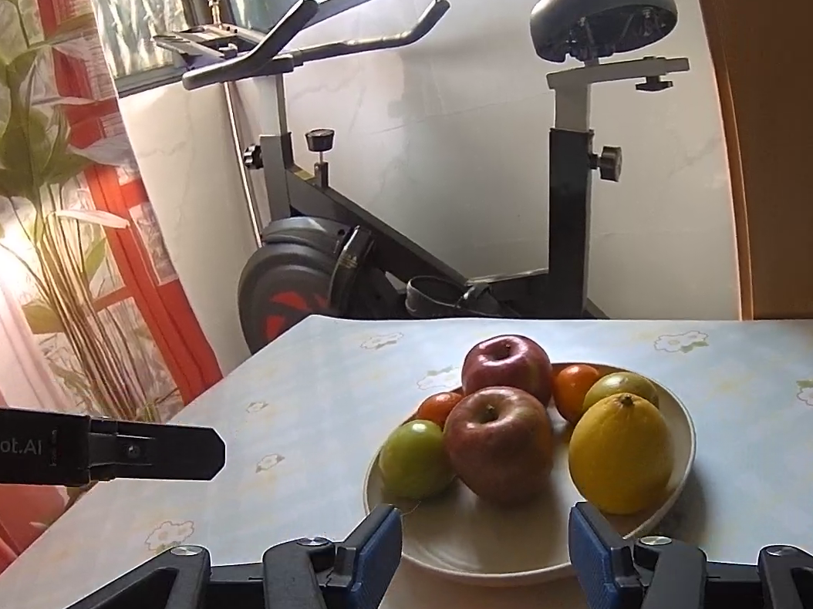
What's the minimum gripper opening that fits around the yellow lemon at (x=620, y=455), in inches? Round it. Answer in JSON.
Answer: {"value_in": 2}
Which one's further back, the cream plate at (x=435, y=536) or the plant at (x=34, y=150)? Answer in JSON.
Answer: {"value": "plant"}
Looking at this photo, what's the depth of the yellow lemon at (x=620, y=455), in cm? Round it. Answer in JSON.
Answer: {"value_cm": 27}
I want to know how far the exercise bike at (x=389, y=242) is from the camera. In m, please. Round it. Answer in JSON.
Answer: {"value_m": 1.00}
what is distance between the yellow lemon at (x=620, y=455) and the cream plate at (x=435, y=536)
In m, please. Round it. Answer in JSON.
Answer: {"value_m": 0.12}
